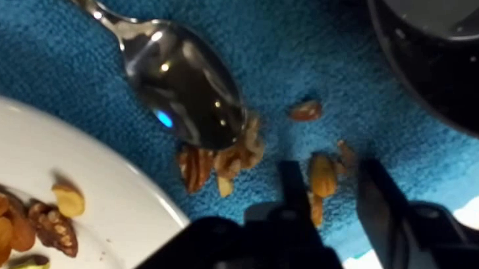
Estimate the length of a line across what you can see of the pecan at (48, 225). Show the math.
True span ≈ 2.2 cm
Edge pixels: (29, 209), (77, 249)
Span in pixels = sqrt((77 - 29)^2 + (249 - 209)^2) = 62 px
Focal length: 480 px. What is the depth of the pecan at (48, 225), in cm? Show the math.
Depth = focal length * true span / span in pixels = 480 * 2.2 / 62 = 17.0 cm
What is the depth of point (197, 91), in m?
0.156
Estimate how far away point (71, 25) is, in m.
0.147
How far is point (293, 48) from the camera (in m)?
0.156
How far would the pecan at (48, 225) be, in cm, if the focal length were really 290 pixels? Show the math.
Depth = focal length * true span / span in pixels = 290 * 2.2 / 62 = 10.3 cm
